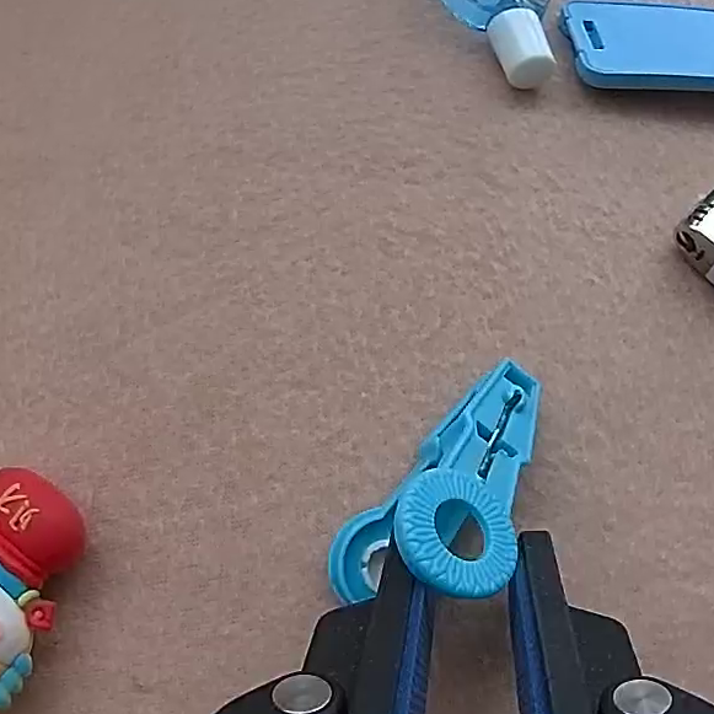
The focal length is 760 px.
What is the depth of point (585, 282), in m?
0.160
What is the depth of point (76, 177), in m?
0.151
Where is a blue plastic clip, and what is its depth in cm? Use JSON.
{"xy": [462, 478], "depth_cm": 11.6}
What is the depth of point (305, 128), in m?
0.165
